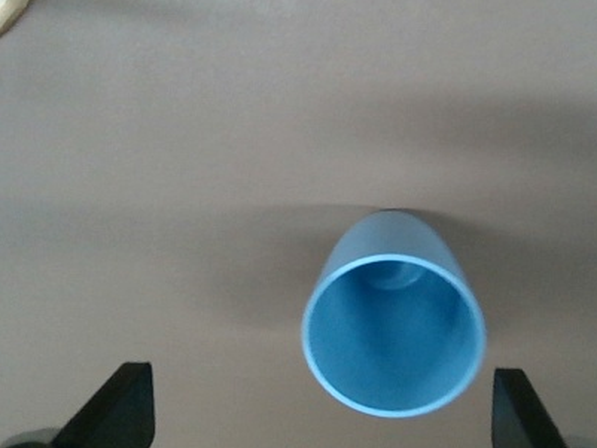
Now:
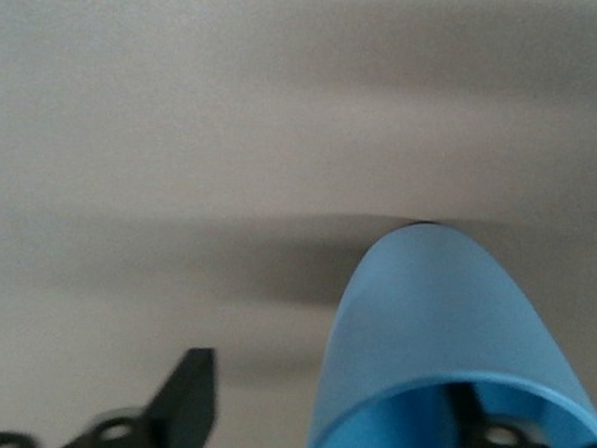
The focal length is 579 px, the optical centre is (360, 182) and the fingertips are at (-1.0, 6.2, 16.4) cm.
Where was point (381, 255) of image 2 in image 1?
[361, 226]
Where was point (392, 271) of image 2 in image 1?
[365, 230]
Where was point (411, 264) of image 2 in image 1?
[377, 226]
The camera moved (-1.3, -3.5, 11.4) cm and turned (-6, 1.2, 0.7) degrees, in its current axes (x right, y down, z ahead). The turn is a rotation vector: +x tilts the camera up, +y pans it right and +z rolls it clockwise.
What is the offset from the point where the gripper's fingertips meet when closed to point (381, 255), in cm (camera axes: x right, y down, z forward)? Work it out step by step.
Match in image 1: (361, 226)
Lens distortion: small
Corrected for the turn = (361, 226) rotated by (6, -1.2, -0.7) degrees = (349, 165)
Disparity in y = 165 - 255 = -90 px
Pixels from centre = 165 - 182 = -17 px
Depth = (focal length * move down - pixels from centre * move ahead) / disparity = (579 * (-3.5) - (-17) * 11.4) / (-90) = (-2026.5 - (-193.8)) / (-90) = -1832.7 / (-90) = 20.4 cm
Right of the camera = (x - centre x) * depth / focal length = (381 - 360) * 20.4 / 579 = 0.7 cm
Down from the camera = (y - centre y) * depth / focal length = (255 - 182) * 20.4 / 579 = 2.6 cm
From the fingertips = (right, down, depth) - fingertips = (0.7, 2.6, 20.4) - (-1.0, 6.2, 16.4) = (1.7, -3.6, 4.0) cm
Between the fingers? no
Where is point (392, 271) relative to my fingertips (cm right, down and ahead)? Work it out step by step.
Match in image 1: (365, 230)
Lens distortion: small
Corrected for the turn = (365, 230) rotated by (6, -1.2, -0.7) degrees = (353, 169)
Disparity in y = 169 - 271 = -102 px
Pixels from centre = 169 - 182 = -13 px
Depth = (focal length * move down - pixels from centre * move ahead) / disparity = (579 * (-3.5) - (-13) * 11.4) / (-102) = (-2026.5 - (-148.2)) / (-102) = -1878.3 / (-102) = 18.4 cm
Right of the camera = (x - centre x) * depth / focal length = (392 - 360) * 18.4 / 579 = 1.0 cm
Down from the camera = (y - centre y) * depth / focal length = (271 - 182) * 18.4 / 579 = 2.8 cm
From the fingertips = (right, down, depth) - fingertips = (1.0, 2.8, 18.4) - (-1.0, 6.2, 16.4) = (2.0, -3.4, 2.0) cm
Between the fingers? no
